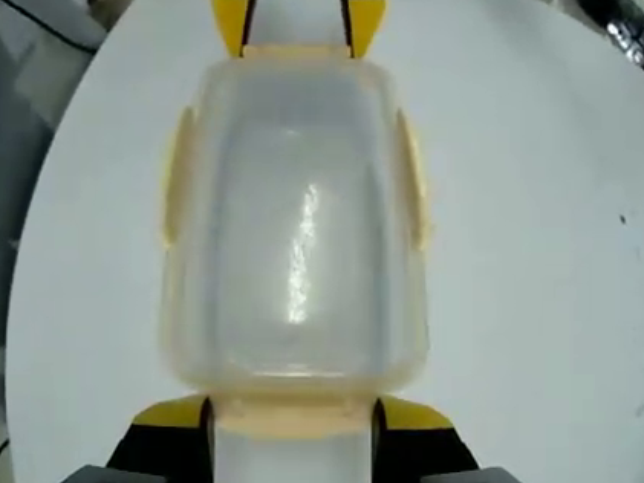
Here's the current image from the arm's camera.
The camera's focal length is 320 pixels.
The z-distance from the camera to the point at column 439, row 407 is 6.8 inches.
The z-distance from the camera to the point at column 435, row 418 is 3.4 inches.
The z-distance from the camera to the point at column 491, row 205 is 8.7 inches.
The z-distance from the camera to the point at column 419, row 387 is 7.0 inches.
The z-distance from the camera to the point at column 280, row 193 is 7.5 inches.
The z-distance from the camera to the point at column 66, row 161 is 8.2 inches.
